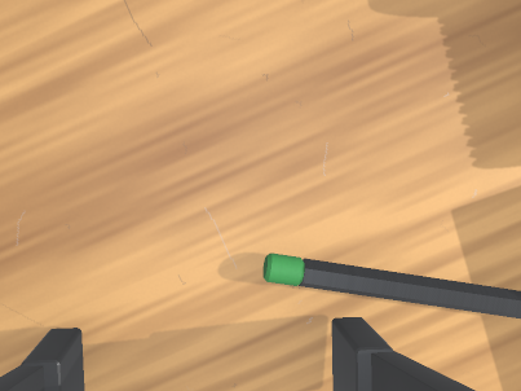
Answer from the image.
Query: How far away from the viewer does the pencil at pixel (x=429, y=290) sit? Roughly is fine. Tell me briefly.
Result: Depth: 16 centimetres.
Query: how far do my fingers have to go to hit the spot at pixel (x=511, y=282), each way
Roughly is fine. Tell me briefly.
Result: It's 9 centimetres right, 2 centimetres up and 1 centimetre forward.
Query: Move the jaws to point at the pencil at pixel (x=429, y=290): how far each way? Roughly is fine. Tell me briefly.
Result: You'd go 6 centimetres right and 2 centimetres up.
